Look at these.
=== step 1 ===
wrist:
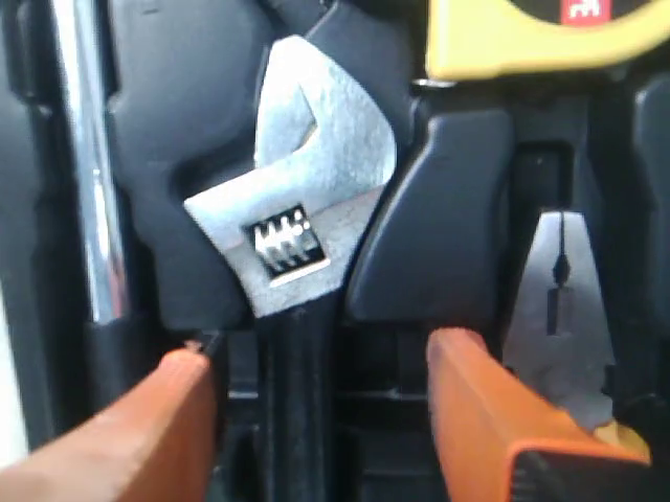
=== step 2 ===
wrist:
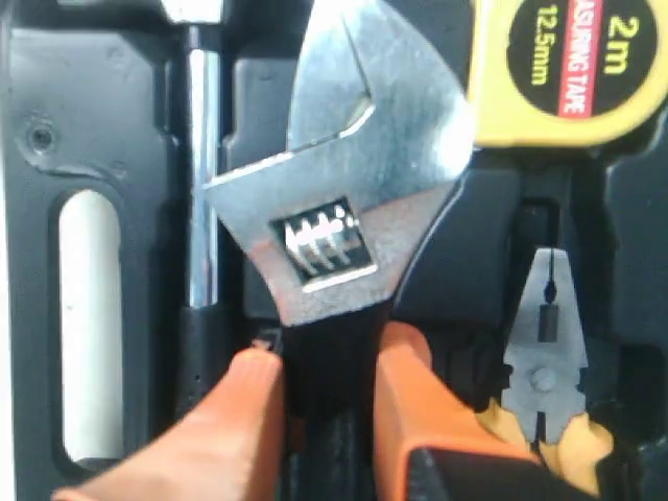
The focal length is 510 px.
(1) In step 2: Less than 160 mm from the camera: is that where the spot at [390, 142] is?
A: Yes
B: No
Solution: A
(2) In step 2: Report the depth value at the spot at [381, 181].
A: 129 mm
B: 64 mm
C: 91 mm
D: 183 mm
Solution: C
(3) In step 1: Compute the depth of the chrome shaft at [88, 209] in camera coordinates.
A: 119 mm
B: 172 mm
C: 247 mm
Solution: A
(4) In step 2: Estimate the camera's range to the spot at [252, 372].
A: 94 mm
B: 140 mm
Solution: A
